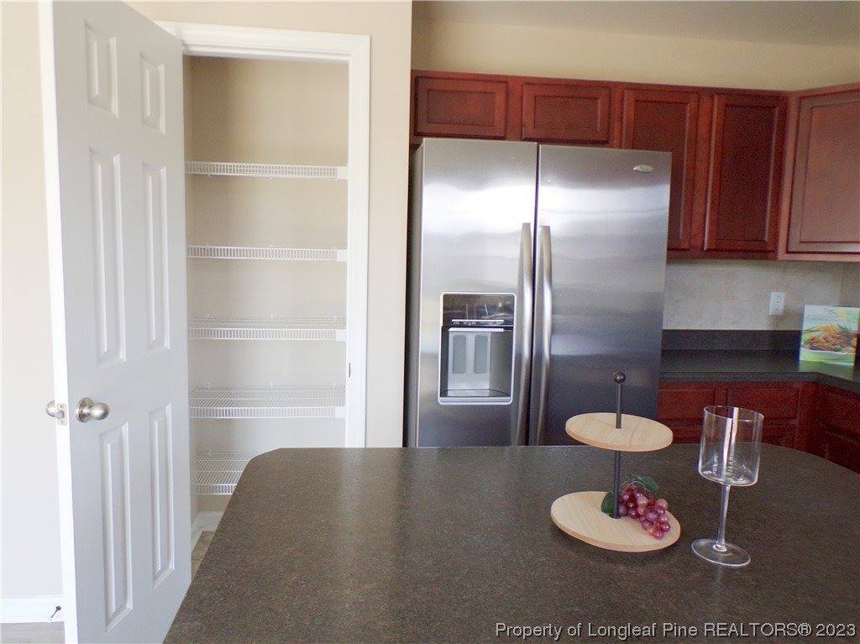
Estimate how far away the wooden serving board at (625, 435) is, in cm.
93.3
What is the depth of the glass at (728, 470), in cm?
84.9
